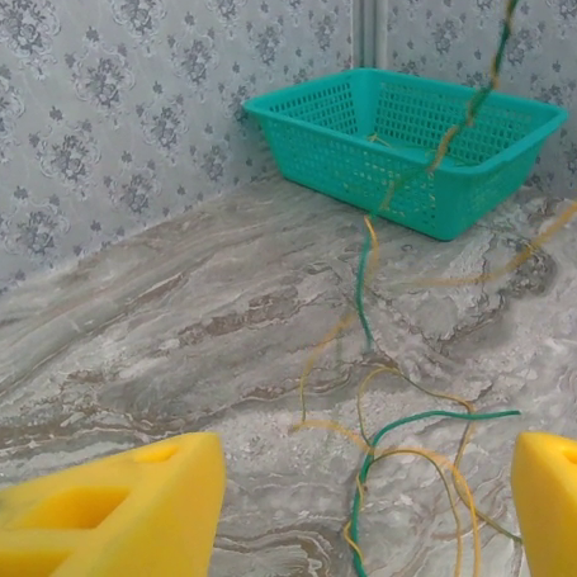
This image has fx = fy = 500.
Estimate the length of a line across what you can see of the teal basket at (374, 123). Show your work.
True size ~ 34.2 cm
Edges: (260, 123), (525, 178)
Size in pixels = sqrt((525 - 260)**2 + (178 - 123)**2) = 271 px
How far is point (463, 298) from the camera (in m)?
0.484
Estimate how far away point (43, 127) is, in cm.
48.9
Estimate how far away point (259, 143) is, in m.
0.717
